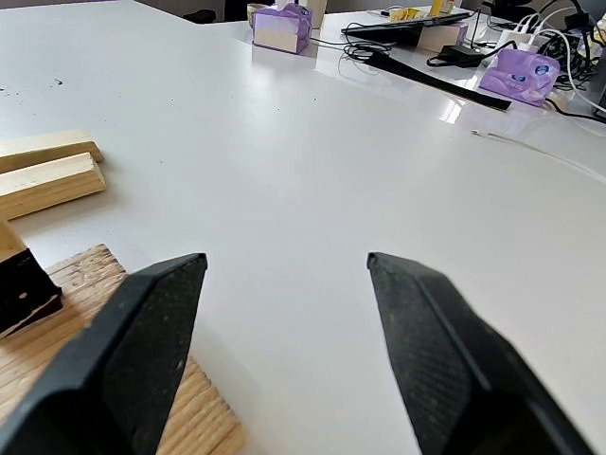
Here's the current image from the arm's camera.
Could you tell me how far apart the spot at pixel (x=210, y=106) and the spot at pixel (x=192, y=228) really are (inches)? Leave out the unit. 8.8
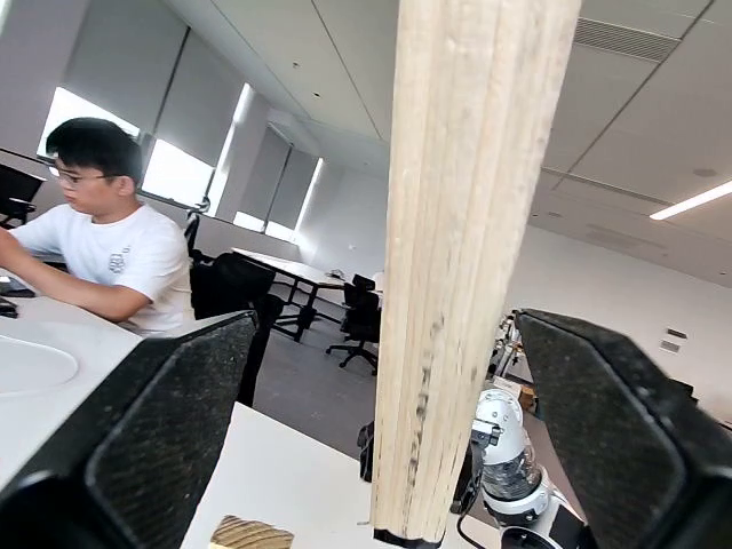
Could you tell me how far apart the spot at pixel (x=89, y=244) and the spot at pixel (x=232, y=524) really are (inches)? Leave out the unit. 40.3
